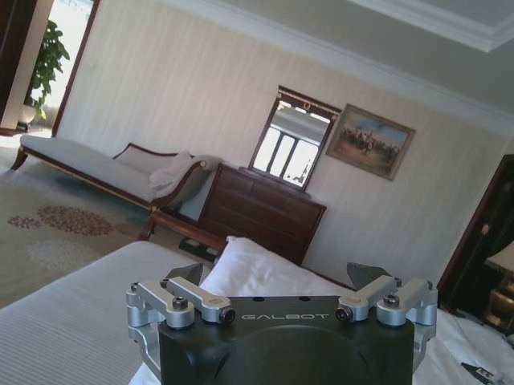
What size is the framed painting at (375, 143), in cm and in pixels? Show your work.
Real size ≈ 79.6 cm
Edges: (336, 128), (403, 155)
Size in pixels = √((403 - 336)² + (155 - 128)²) = 72 px
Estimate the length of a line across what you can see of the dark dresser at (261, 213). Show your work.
Real size ≈ 113.2 cm
Edges: (210, 194), (314, 233)
Size in pixels = √((314 - 210)² + (233 - 194)²) = 111 px
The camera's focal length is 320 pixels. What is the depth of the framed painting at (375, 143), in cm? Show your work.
Distance = focal length × real size / size in pixels = 320 × 79.6 / 72 = 353.8 cm
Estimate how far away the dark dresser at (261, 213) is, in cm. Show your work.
Distance = focal length × real size / size in pixels = 320 × 113.2 / 111 = 326.3 cm
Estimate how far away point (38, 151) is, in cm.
312.8
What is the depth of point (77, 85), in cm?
374.7
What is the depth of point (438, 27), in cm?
242.2
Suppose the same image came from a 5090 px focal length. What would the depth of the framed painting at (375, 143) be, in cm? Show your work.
Distance = focal length × real size / size in pixels = 5090 × 79.6 / 72 = 5627.3 cm
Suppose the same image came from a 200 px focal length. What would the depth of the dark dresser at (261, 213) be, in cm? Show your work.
Distance = focal length × real size / size in pixels = 200 × 113.2 / 111 = 204.0 cm
